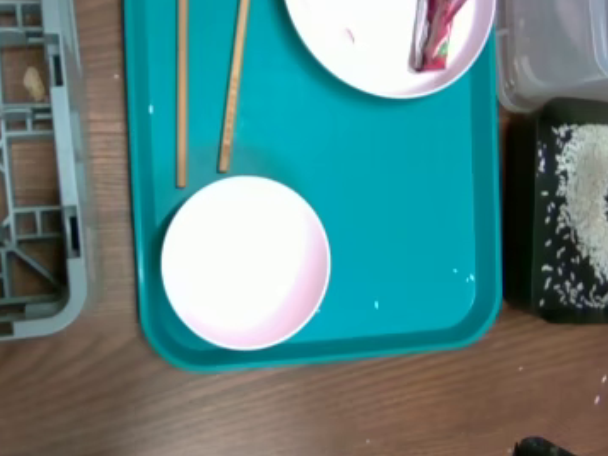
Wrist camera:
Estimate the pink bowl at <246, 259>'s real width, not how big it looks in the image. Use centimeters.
12
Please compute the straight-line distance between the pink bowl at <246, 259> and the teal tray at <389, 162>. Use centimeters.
15
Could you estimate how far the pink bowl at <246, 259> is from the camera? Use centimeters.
41
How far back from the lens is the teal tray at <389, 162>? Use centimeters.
46
